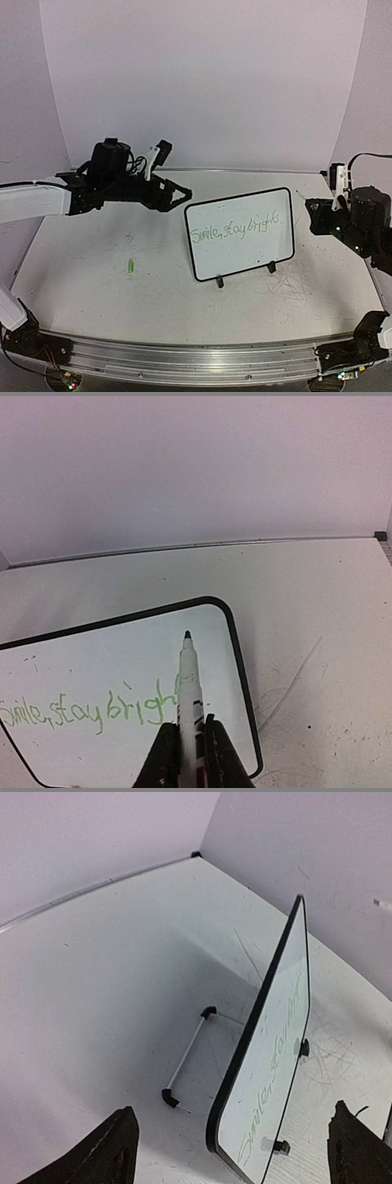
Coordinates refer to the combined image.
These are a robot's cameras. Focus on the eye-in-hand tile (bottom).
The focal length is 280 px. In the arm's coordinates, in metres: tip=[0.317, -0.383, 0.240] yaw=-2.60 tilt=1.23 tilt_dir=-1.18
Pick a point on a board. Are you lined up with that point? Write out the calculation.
Board: at (262, 1070)
Spot straight below the gripper: (204, 1141)
Gap right in the picture ≈ 0.053 m
Gap up in the picture ≈ 0.067 m
Picture right, in the arm's axes = (cos(yaw), sin(yaw)) = (cos(-2.60), sin(-2.60)) = (-0.857, -0.516)
Picture up, in the arm's axes = (-sin(yaw), cos(yaw)) = (0.516, -0.857)
Move = gap right · picture right + gap up · picture up = 0.053 · (-0.857, -0.516) + 0.067 · (0.516, -0.857) = (-0.011, -0.085) m
Goal = tip + move = (0.317, -0.383) + (-0.011, -0.085) = (0.306, -0.468) m
Length of the move = √((-0.011)² + (-0.085)²) = 0.086 m
Lined up (within 0.02 m)? 0.086 ≥ 0.02, so no
